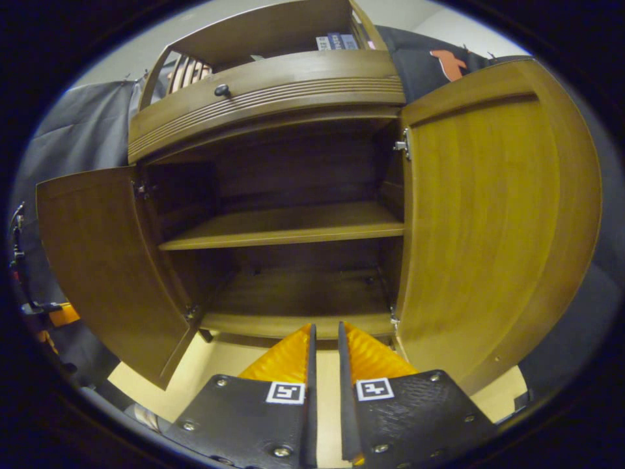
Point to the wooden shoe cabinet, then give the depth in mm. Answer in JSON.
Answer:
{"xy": [268, 91], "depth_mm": 229}

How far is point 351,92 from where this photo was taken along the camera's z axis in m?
0.22

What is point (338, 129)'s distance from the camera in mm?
395

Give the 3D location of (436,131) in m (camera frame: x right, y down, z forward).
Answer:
(0.133, -0.129, 0.172)

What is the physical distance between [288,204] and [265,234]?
229 millimetres

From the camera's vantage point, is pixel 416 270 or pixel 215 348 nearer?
pixel 416 270

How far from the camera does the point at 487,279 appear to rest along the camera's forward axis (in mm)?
128

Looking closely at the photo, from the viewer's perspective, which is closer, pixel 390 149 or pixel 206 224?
pixel 390 149

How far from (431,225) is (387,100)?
20.6cm

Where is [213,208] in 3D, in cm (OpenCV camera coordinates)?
(-30.1, -9.0, 58.2)

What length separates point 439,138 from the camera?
170mm

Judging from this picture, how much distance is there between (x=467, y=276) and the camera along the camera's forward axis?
0.527 ft

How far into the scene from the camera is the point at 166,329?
0.35 m

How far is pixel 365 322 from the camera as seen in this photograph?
1.446 ft

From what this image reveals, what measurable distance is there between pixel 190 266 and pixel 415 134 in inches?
22.91

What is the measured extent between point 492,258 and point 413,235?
0.570 feet

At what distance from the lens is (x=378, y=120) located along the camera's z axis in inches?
10.92

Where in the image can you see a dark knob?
(221, 90)

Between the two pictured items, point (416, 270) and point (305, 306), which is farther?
point (305, 306)
